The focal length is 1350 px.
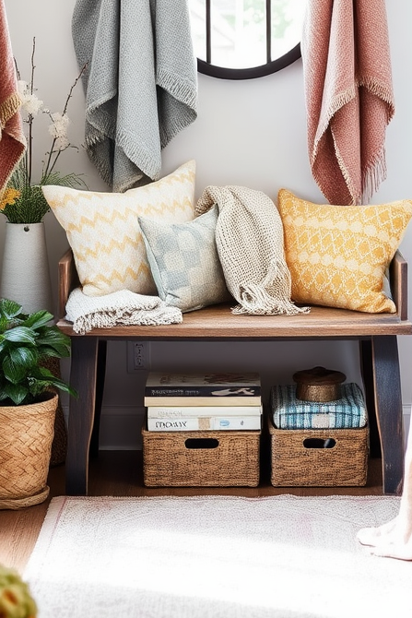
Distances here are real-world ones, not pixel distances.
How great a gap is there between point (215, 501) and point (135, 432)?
0.65 m

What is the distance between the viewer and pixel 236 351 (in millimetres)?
4383

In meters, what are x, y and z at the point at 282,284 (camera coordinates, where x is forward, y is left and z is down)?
(4.05, -0.23, -0.07)

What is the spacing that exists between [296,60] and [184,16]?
1.33 ft

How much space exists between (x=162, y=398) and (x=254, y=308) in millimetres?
376

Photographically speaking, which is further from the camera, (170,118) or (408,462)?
(170,118)

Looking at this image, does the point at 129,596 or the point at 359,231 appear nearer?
the point at 129,596

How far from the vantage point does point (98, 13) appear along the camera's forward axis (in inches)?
164

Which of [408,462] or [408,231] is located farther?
[408,231]

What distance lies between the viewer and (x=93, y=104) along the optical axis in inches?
163

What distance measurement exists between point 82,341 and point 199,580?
34.7 inches

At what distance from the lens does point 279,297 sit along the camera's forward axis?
4.04 m

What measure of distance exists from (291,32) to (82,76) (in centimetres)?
69

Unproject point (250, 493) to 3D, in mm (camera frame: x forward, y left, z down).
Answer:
(3966, -128, 528)

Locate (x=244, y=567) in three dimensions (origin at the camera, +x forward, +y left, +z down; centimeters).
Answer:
(336, -10, 63)

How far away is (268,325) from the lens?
3893 mm

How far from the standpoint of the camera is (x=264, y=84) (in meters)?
4.30

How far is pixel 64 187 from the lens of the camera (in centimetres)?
407

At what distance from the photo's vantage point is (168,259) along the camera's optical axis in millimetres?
4006

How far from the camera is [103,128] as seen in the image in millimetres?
4194

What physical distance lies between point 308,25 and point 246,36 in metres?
0.25
